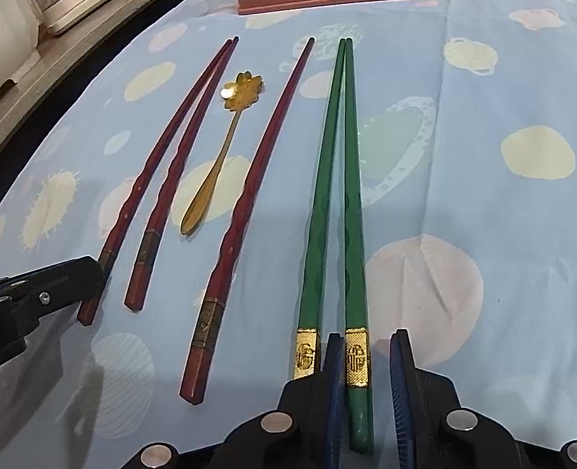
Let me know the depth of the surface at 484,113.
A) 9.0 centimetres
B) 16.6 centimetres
B
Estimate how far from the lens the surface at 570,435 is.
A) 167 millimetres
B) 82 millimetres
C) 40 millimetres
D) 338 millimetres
B
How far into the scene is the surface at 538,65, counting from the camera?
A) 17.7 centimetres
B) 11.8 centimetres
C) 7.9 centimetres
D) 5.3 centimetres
A
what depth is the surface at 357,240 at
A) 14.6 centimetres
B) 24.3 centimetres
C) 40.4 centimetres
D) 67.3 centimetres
A
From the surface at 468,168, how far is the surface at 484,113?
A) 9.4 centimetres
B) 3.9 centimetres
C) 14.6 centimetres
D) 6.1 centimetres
B
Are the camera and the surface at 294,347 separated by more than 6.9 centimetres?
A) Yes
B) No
A
